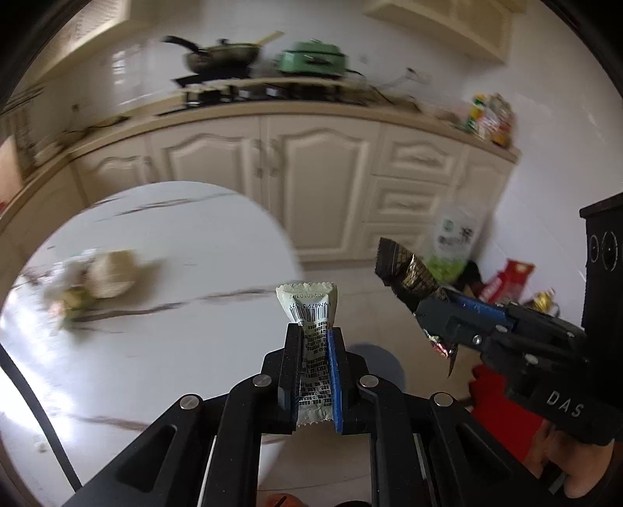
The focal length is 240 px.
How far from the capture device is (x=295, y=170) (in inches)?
31.19

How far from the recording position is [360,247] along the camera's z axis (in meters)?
1.11

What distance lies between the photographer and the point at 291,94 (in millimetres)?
685

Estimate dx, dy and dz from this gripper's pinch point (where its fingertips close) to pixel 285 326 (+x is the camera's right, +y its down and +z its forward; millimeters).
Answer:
(-23, 11, 80)

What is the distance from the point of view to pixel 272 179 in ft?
2.63

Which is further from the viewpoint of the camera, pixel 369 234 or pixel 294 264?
pixel 369 234

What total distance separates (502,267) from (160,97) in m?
2.06

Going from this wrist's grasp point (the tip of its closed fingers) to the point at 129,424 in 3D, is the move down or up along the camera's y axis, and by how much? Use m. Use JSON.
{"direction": "down", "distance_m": 0.088}

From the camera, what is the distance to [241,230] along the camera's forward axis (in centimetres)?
30.1

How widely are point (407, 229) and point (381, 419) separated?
1119mm

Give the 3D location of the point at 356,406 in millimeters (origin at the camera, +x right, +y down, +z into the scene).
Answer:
(15, 45, 73)

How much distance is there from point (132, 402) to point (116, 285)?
0.12 metres

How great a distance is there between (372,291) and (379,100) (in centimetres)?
93.9

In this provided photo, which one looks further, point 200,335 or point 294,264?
point 294,264

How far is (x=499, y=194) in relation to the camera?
96.8cm

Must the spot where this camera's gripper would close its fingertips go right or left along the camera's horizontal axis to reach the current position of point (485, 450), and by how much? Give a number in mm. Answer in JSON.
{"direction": "right", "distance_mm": 50}

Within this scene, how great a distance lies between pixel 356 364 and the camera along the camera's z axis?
95 mm

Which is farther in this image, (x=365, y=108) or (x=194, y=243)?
(x=365, y=108)

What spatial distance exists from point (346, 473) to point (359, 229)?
957 mm

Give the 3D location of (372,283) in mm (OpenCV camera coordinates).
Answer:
(310, 48, 1225)

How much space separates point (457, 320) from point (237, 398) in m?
0.12

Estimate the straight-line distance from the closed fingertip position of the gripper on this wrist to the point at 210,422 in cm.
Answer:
7.3

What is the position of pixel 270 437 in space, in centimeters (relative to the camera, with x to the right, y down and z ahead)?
(-2.9, 11.5, 14.5)

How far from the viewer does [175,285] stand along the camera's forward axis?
0.23m

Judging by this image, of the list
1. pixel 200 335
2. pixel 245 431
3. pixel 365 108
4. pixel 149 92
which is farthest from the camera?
pixel 149 92

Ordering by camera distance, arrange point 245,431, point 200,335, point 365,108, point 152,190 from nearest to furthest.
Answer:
point 245,431
point 200,335
point 152,190
point 365,108

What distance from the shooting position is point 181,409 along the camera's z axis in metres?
0.07
